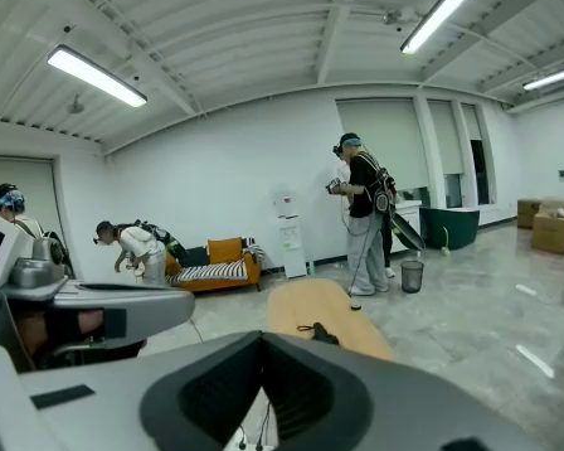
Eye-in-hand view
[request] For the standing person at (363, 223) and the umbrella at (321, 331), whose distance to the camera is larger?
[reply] The standing person is deeper.
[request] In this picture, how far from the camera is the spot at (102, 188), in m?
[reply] Somewhere near 2.493m.
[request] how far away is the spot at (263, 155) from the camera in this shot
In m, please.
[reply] Somewhere near 2.735m.
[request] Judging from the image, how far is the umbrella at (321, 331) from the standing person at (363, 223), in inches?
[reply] I'd say 46.8in.
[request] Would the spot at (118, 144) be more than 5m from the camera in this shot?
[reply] no
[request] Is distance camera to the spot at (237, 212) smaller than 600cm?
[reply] yes
